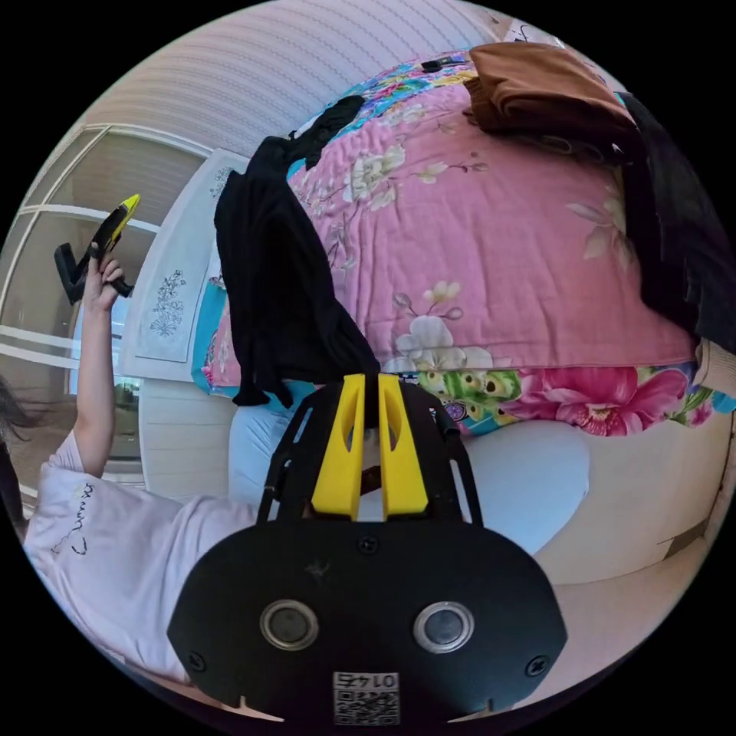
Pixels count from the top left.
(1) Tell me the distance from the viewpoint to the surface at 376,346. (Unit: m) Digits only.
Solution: 0.267
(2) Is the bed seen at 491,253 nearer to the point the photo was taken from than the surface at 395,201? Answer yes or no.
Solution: Yes.
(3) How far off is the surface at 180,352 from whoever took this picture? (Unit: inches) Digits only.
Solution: 34.9
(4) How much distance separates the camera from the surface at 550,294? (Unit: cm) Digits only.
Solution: 14.9
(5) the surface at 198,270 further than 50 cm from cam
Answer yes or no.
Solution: Yes.
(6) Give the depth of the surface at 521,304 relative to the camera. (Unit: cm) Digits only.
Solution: 16.7
